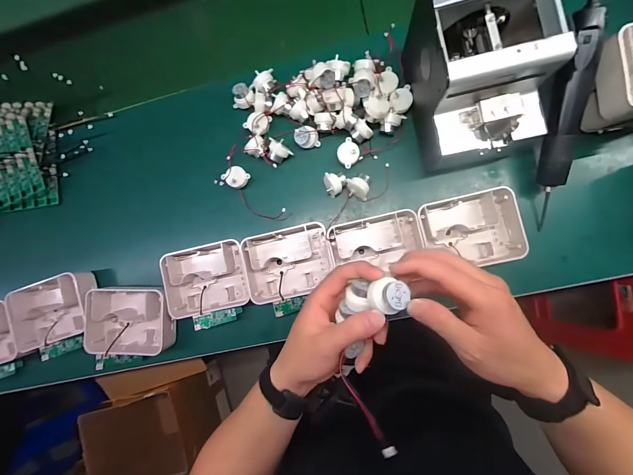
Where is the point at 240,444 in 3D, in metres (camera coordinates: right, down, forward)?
(-0.085, 0.234, 0.330)

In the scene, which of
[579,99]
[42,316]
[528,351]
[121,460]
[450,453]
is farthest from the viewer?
[121,460]

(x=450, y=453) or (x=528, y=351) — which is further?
(x=450, y=453)

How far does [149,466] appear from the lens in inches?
41.87

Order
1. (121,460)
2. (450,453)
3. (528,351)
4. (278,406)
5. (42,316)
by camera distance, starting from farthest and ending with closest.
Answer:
(121,460) → (42,316) → (450,453) → (278,406) → (528,351)

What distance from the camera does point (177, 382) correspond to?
91.6 centimetres

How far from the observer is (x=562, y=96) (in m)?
0.359

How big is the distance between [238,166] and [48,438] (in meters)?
1.248

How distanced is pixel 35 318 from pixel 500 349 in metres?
0.658

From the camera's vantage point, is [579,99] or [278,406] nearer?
[278,406]

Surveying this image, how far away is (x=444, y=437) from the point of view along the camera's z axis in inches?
17.21

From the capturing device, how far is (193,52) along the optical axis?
603 mm

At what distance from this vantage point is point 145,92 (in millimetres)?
565

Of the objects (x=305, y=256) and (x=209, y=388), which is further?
(x=209, y=388)

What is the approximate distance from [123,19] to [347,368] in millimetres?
717

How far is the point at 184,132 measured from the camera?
2.020ft

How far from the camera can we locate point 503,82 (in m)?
0.316

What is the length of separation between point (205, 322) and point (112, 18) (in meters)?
0.534

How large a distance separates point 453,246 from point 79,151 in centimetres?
63.2

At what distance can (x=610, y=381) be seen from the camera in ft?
3.779

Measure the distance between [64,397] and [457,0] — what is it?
4.901 ft

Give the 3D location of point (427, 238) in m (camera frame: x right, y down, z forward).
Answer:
(0.156, 0.001, 0.406)

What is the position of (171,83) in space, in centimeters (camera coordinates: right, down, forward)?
(-29.6, -31.6, 59.7)
